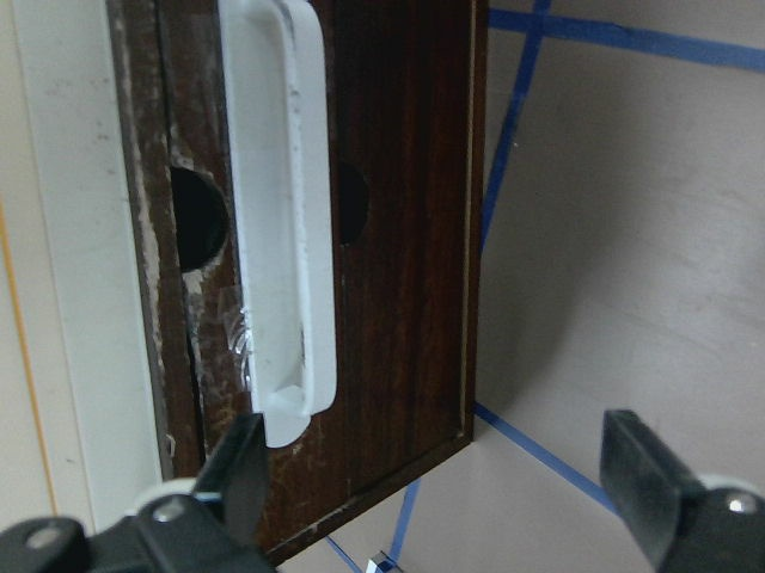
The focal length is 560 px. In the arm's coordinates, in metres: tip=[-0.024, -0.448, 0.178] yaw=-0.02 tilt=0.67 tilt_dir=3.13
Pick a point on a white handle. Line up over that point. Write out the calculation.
White handle: pixel (271, 36)
Spot straight below the gripper: (628, 301)
Gap right in the picture ≈ -0.084 m
Gap up in the picture ≈ 0.117 m
Picture right, in the arm's axes = (cos(yaw), sin(yaw)) = (cos(-0.02), sin(-0.02)) = (1.000, -0.020)
Picture up, in the arm's axes = (-sin(yaw), cos(yaw)) = (0.020, 1.000)
Move = gap right · picture right + gap up · picture up = -0.084 · (1.000, -0.020) + 0.117 · (0.020, 1.000) = (-0.082, 0.119) m
New position = tip + move = (-0.024, -0.448) + (-0.082, 0.119) = (-0.106, -0.329) m
Distance to move = √((-0.082)² + 0.119²) = 0.145 m
Lined up to begin with (within 0.02 m)? 0.145 ≥ 0.02, so no
